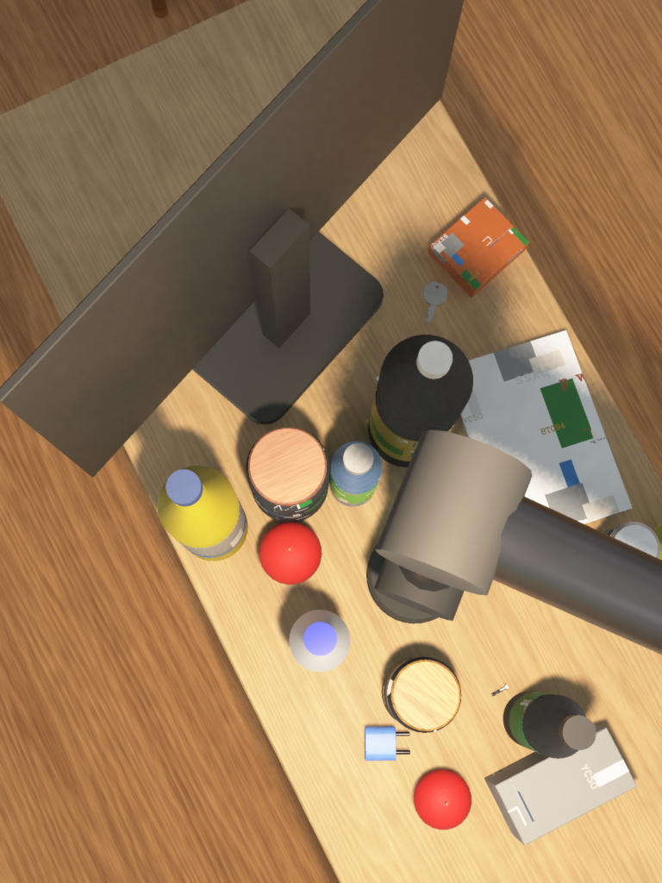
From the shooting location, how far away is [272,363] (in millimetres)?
1288

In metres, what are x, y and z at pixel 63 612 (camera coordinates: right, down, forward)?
(-0.452, 0.289, 1.905)

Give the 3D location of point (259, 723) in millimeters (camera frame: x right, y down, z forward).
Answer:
(-120, 469, 1875)

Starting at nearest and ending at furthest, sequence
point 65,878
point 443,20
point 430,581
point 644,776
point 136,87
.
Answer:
point 430,581, point 443,20, point 644,776, point 136,87, point 65,878

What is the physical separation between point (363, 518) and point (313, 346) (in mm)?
205

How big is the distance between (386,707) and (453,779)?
10.0 centimetres

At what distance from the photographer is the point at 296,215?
103.6 centimetres

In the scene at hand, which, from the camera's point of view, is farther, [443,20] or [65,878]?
[65,878]

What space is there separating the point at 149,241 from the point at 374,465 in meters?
0.400

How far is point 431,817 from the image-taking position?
1.158 metres

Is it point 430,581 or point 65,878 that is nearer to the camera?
point 430,581

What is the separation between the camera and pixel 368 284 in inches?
51.47

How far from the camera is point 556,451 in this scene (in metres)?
1.269

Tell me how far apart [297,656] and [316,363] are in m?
0.358

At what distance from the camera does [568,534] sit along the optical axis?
29.85 inches

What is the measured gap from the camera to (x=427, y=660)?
3.664 ft

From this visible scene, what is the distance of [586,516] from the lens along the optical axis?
125.5 centimetres

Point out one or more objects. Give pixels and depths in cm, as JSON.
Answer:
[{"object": "bottle", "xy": [320, 641], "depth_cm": 101.2}]
